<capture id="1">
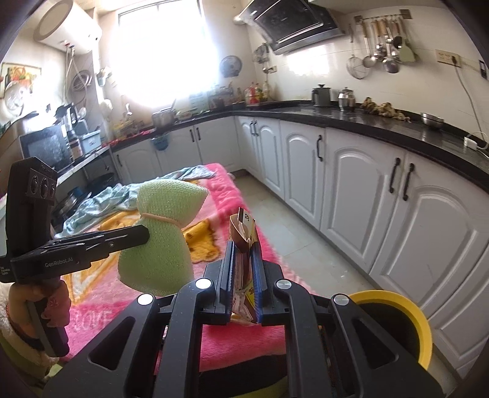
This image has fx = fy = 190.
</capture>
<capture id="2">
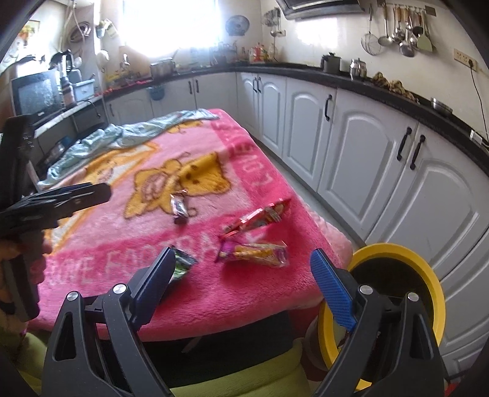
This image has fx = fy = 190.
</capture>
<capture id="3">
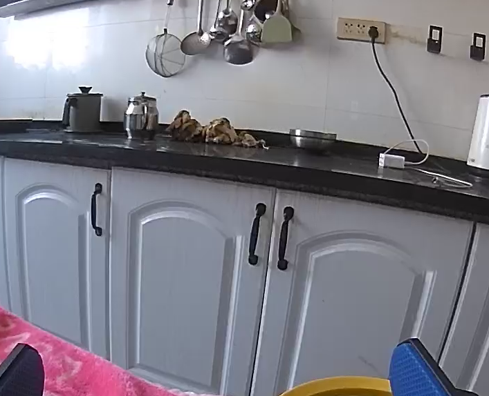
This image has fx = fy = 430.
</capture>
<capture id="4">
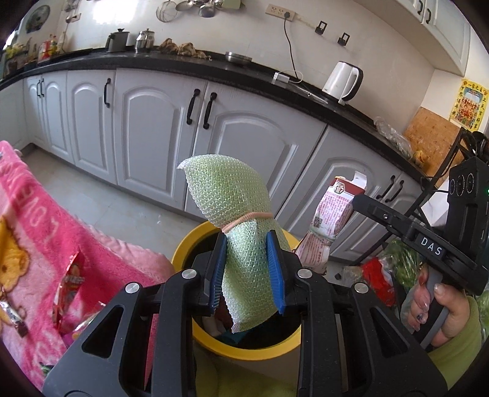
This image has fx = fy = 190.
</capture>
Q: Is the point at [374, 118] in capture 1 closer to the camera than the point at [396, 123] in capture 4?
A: yes
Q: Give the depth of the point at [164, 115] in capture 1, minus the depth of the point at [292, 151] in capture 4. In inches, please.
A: 36.9 inches
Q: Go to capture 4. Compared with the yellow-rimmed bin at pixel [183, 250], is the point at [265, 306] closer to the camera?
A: yes
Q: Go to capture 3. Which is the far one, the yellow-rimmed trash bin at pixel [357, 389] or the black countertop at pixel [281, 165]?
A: the black countertop
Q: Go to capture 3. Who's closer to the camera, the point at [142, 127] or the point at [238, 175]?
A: the point at [238, 175]
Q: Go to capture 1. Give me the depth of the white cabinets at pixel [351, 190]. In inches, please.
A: ~27.4 inches
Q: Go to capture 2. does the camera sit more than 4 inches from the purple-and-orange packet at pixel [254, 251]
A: yes
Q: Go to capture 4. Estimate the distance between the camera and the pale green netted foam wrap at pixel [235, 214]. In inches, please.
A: ~4.7 inches
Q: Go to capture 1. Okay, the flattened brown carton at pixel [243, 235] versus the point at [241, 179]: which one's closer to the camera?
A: the flattened brown carton at pixel [243, 235]
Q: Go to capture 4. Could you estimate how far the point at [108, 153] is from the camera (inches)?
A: ~28.2 inches
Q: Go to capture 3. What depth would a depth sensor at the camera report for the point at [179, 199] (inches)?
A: ~35.9 inches
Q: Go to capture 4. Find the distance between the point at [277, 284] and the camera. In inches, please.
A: ~3.0 inches
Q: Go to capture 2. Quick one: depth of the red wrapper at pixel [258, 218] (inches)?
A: ~9.5 inches
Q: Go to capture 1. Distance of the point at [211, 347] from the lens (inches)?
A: ~8.3 inches
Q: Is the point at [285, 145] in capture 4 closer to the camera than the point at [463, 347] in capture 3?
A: yes
